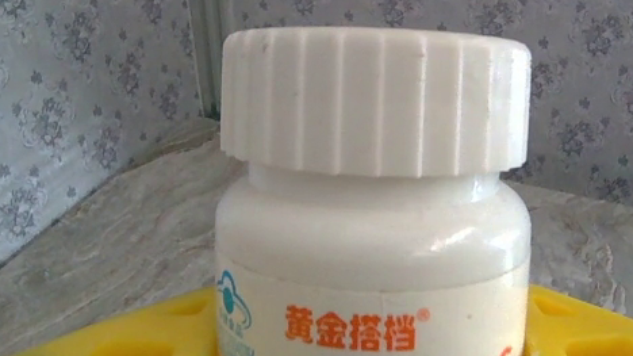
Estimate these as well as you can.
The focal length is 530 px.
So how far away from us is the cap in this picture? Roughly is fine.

~5cm

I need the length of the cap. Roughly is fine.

~4cm

